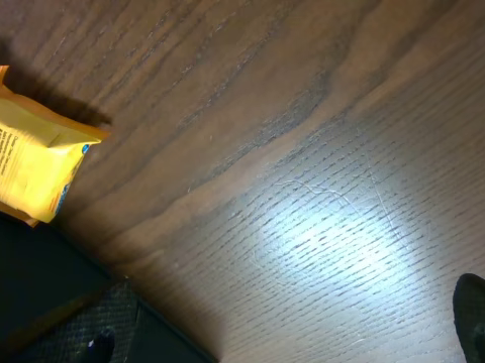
To land the fingertips on the small yellow packet, translate the gripper 4.8 inches to the left, 0.9 inches up and 2.8 inches forward.
